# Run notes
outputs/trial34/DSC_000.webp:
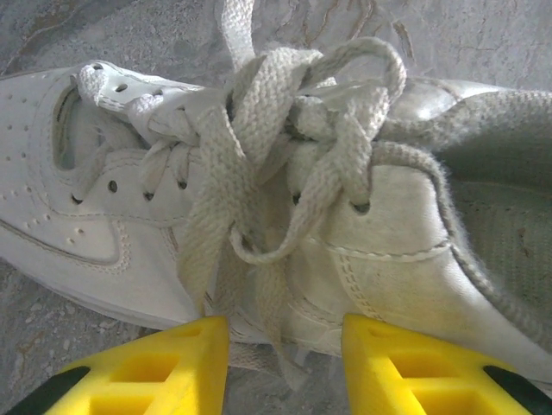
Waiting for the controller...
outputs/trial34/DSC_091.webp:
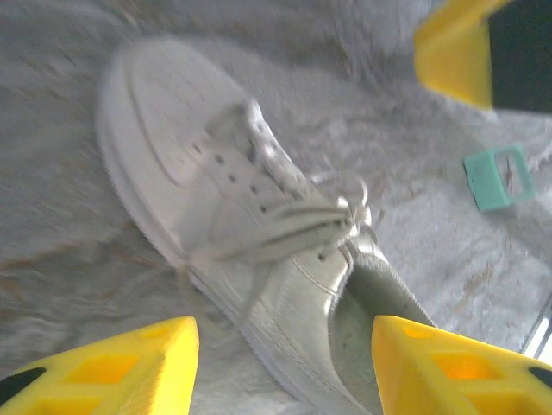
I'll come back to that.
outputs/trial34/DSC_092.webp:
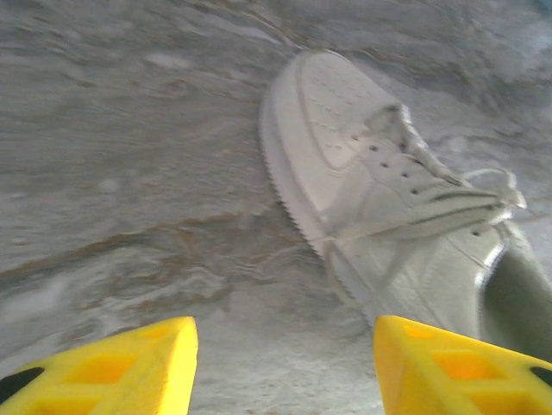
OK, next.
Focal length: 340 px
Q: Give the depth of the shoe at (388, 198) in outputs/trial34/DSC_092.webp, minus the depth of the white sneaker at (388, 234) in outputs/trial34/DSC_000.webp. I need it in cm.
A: 14.4 cm
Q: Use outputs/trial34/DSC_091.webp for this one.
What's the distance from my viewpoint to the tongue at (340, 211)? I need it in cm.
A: approx. 16.2 cm
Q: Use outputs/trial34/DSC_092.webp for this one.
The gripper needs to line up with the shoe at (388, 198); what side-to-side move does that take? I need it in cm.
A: right 6.3 cm
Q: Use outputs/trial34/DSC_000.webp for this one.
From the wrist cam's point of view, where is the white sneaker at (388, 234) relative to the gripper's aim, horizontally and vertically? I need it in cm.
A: right 1.9 cm and up 4.1 cm
